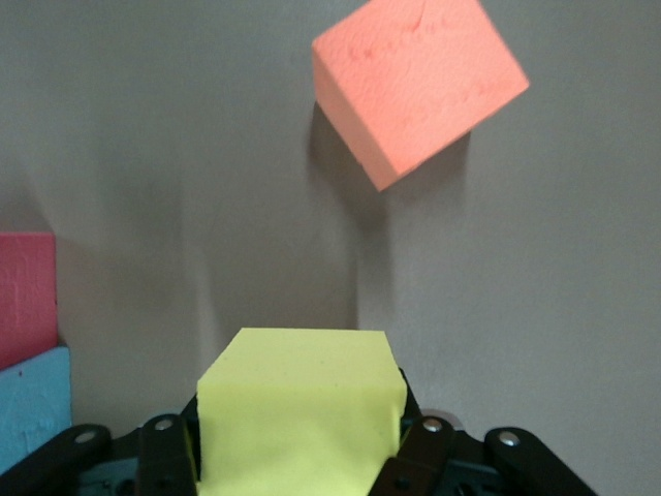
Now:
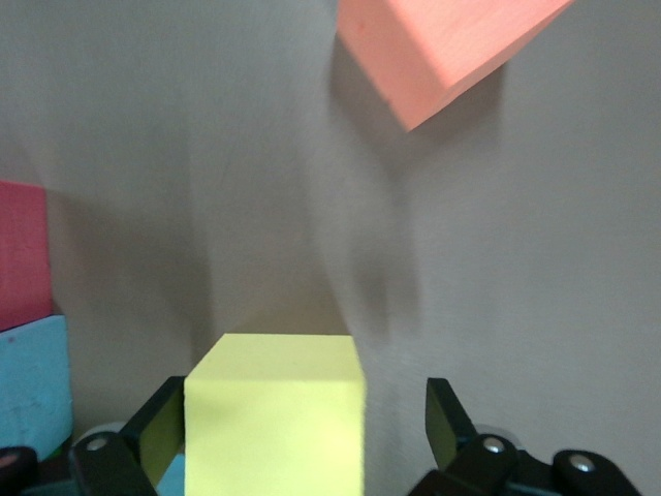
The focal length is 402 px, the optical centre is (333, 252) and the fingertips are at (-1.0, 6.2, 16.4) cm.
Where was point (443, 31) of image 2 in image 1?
[394, 127]
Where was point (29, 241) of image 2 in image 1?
[39, 282]
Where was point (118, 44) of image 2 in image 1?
[121, 110]
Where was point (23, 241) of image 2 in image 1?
[33, 282]
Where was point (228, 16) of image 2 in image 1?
[219, 86]
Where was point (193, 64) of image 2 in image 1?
[187, 128]
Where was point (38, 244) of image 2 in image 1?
[47, 284]
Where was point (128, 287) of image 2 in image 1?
[128, 318]
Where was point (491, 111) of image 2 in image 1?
[456, 173]
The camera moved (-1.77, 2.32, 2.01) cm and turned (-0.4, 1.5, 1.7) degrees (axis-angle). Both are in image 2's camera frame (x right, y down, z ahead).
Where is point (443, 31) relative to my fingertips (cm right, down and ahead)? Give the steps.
Same point in image 1: (394, 127)
Lens distortion: small
Corrected for the turn = (394, 127) rotated by (0.4, -1.5, -1.7) degrees = (380, 123)
Shift in y = 123 - 31 = 92 px
Pixels from centre = 123 - 252 = -129 px
Depth = (focal length × move down - pixels from centre × move ahead) / shift = (402 × 2.32 - (-129) × 2.01) / 92 = (932.64 - (-259.29)) / 92 = 1191.93 / 92 = 13.0 cm
Right of the camera = (x - centre x) × depth / focal length = (443 - 333) × 13.0 / 402 = 3.6 cm
Down from the camera = (y - centre y) × depth / focal length = (31 - 252) × 13.0 / 402 = -7.1 cm
From the fingertips = (right, down, depth) - fingertips = (3.6, -7.1, 13.0) - (-1.0, 6.2, 16.4) = (4.6, -13.3, -3.4) cm
Is that point where the fingertips would close? no
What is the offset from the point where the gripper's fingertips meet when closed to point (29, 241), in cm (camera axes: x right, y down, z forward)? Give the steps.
Same point in image 1: (39, 282)
Lens distortion: small
Corrected for the turn = (39, 282) rotated by (0.4, -1.5, -1.7) degrees = (24, 289)
Shift in y = 289 - 241 = 48 px
Pixels from centre = 289 - 252 = 37 px
Depth = (focal length × move down - pixels from centre × move ahead) / shift = (402 × 2.32 - 37 × 2.01) / 48 = (932.64 - 74.37) / 48 = 858.27 / 48 = 17.9 cm
Right of the camera ≈ -13.7 cm
Down from the camera ≈ -0.5 cm
From the fingertips = (right, down, depth) - fingertips = (-13.7, -0.5, 17.9) - (-1.0, 6.2, 16.4) = (-12.7, -6.7, 1.5) cm
Is that point where the fingertips would close? no
